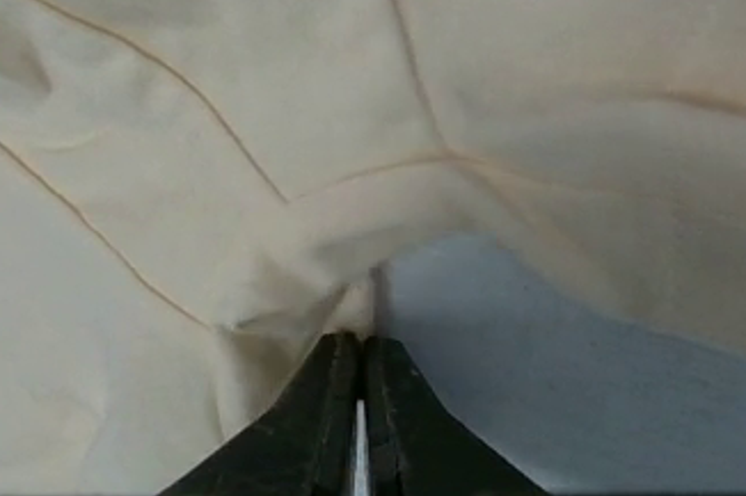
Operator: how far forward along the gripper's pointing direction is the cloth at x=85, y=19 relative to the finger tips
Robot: 3.6 cm
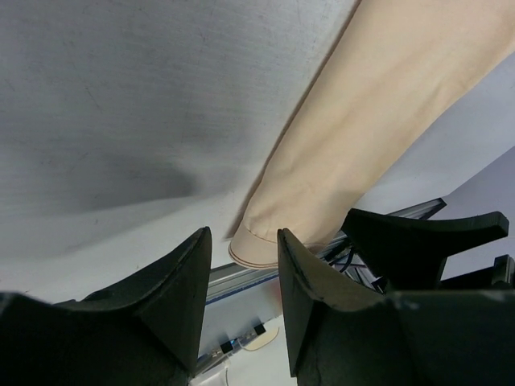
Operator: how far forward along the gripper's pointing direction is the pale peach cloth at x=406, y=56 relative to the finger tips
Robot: 4.5 cm
